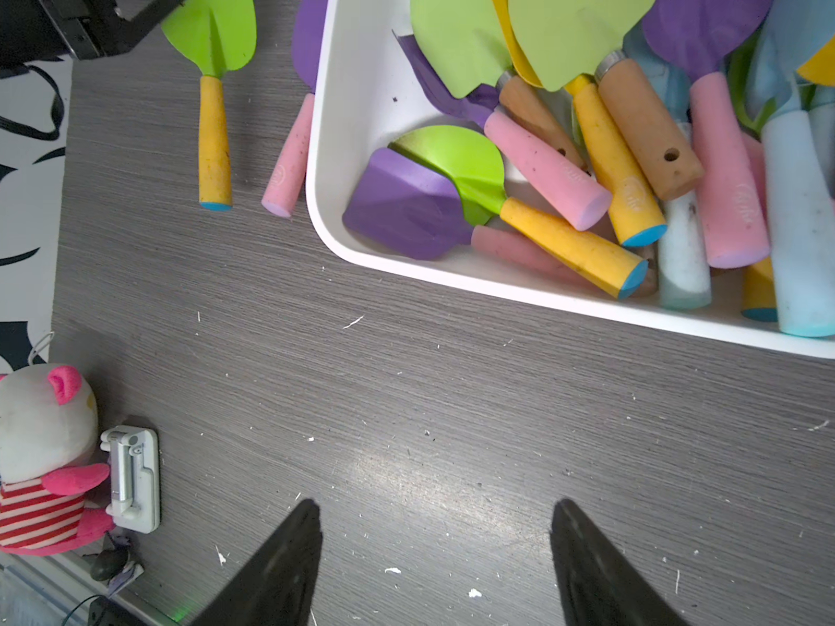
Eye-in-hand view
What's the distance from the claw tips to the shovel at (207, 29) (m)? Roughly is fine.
0.39m
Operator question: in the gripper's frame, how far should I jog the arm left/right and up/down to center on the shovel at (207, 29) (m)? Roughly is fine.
Left: 0.20m; up: 0.16m
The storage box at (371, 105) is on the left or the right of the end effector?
Left
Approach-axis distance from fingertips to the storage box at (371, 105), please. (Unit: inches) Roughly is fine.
10in
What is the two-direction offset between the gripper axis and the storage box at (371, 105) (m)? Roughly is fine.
Left: 0.06m; up: 0.10m
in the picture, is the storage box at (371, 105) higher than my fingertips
Yes
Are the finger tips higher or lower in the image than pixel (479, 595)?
Higher
